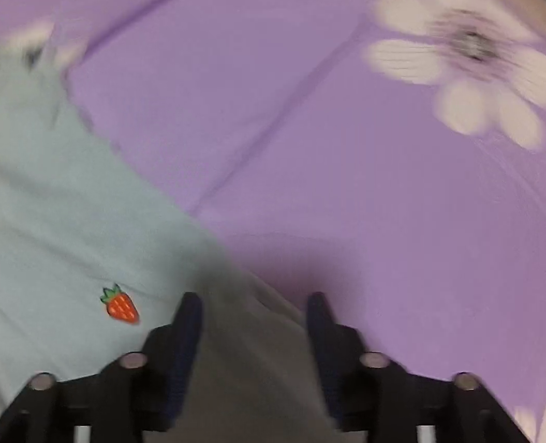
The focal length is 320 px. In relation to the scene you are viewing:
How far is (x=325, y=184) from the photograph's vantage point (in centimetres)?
18.8

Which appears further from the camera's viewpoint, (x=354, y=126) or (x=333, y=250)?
(x=354, y=126)

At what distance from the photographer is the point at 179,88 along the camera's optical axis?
19.5 cm

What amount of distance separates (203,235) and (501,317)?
20.9cm

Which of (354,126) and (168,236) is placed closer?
(168,236)

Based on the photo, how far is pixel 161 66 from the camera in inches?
7.84

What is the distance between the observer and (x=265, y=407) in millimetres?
136

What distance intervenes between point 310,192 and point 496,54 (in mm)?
267

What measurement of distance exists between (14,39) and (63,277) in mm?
252

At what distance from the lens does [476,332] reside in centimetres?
17.1

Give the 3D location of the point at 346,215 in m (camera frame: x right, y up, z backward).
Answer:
(0.043, 0.003, -0.184)

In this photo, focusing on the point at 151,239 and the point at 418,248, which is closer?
the point at 151,239

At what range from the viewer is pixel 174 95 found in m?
0.19

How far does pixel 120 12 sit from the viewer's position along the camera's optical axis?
0.21 m

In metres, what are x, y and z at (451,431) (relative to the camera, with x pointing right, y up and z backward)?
(0.047, -0.054, -0.060)

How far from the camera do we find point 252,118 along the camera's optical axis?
0.641 ft

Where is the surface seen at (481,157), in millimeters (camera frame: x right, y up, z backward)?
(175, 53, -223)

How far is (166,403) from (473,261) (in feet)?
0.68

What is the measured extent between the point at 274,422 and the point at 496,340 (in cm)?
15.9

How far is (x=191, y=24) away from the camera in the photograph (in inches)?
8.65

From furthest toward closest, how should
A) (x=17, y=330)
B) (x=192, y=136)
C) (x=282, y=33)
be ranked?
(x=282, y=33) → (x=192, y=136) → (x=17, y=330)

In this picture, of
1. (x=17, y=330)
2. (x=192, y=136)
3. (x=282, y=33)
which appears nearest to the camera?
(x=17, y=330)

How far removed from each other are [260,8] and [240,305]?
9.64 inches
